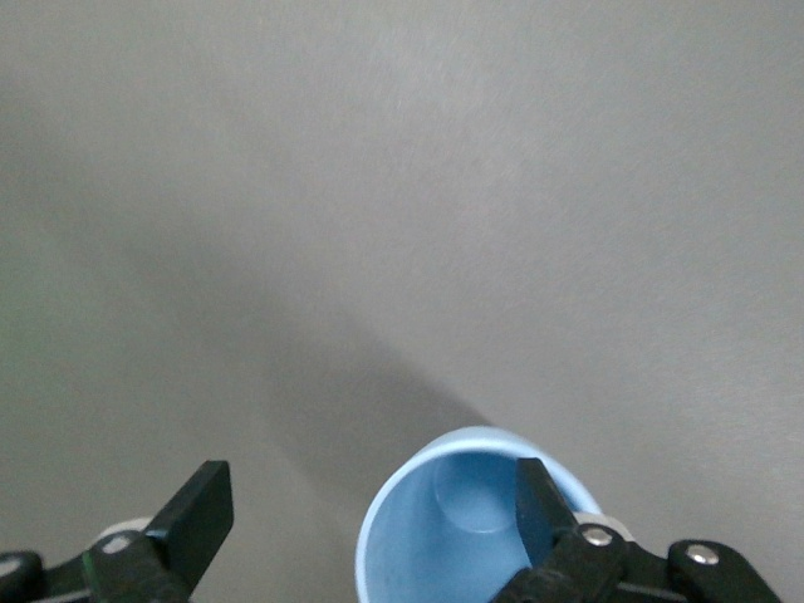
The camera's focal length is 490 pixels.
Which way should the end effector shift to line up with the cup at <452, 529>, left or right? right
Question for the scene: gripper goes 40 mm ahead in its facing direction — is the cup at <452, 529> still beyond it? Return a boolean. true
